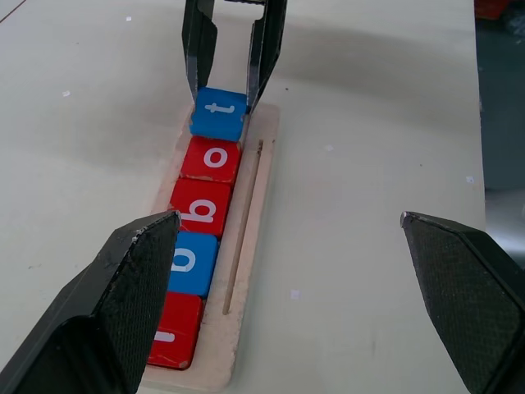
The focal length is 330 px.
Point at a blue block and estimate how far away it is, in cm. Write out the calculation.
Position in the image: (217, 118)
Opposite edges: (194, 110), (242, 119)
Apparent size = sqrt((242 - 194)^2 + (119 - 110)^2) = 49 px
Real size ≈ 2.9 cm
Distance from the camera = focal length * real size / apparent size = 330 * 2.9 / 49 = 19.5 cm
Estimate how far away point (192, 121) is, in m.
0.19
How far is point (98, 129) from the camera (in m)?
0.21
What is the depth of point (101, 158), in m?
0.20
